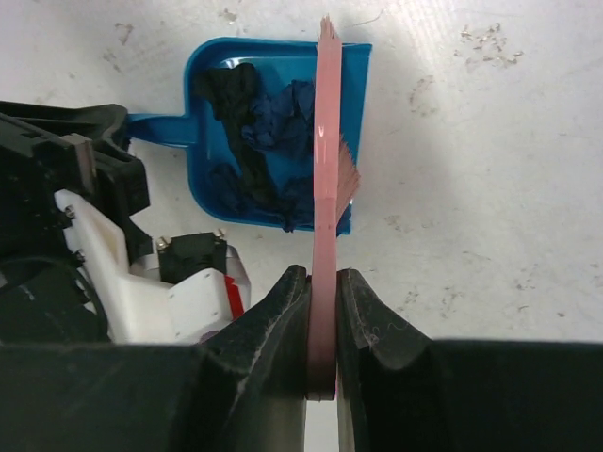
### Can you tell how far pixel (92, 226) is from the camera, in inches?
About 6 inches

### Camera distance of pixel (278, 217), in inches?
About 11 inches

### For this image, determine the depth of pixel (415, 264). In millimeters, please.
About 301 millimeters

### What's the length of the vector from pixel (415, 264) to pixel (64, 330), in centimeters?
About 32 centimeters

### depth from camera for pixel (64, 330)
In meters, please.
About 0.39 meters

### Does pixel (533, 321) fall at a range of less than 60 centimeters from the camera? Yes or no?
Yes

